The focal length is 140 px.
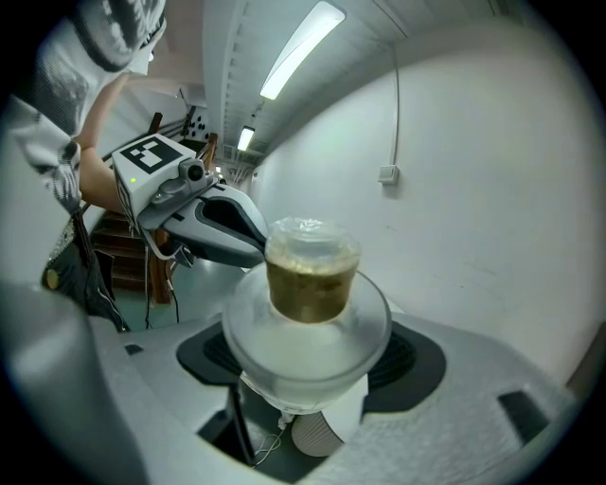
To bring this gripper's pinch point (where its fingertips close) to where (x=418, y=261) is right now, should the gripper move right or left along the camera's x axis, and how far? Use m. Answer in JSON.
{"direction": "right", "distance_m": 0.494}

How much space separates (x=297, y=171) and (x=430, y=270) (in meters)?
1.583

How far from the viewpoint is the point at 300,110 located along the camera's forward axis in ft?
5.741

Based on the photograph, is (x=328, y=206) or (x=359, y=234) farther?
(x=328, y=206)

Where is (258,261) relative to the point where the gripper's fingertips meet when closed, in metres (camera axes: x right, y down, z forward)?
(-0.031, -0.035, 0.013)

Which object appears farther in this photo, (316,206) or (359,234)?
(316,206)

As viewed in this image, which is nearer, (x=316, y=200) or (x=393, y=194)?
(x=393, y=194)

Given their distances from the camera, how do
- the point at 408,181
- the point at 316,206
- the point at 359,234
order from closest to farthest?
the point at 408,181 → the point at 359,234 → the point at 316,206

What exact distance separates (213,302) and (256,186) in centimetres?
318.4

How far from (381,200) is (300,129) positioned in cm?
171.5

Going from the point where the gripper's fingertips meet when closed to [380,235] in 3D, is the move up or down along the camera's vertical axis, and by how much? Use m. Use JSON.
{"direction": "up", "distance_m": 0.079}

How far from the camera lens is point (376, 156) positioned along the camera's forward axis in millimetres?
714

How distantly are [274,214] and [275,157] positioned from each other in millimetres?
1268

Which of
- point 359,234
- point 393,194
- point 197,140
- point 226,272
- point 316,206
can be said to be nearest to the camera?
point 393,194

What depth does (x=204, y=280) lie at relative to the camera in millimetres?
1722

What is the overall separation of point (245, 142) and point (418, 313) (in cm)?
365.9

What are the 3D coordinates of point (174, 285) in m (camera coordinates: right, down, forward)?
(-1.613, 0.566, 1.389)

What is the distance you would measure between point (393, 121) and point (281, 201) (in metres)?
1.581

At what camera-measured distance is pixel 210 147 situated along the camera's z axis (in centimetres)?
246.9

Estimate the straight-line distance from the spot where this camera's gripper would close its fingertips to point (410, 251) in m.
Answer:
0.646

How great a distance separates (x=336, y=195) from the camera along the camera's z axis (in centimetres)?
99.6

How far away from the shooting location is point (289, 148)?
1942mm

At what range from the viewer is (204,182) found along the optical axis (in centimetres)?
12.9

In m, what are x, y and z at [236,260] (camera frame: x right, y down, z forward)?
(-0.058, 0.018, 0.116)

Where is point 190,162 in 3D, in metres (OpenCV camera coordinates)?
(-0.115, -0.080, 0.113)

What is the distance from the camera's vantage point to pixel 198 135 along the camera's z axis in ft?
7.717

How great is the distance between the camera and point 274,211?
218.3 centimetres
